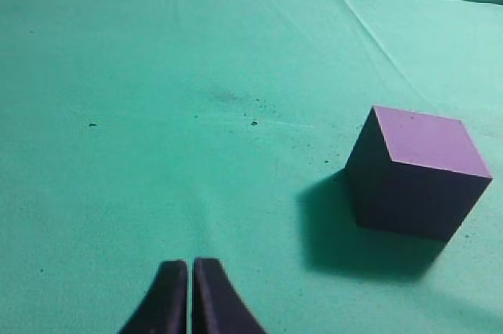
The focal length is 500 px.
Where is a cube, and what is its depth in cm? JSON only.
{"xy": [417, 172], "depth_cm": 30.8}
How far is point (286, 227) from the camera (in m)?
0.333
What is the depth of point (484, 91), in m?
0.512
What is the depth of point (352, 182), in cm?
36.4
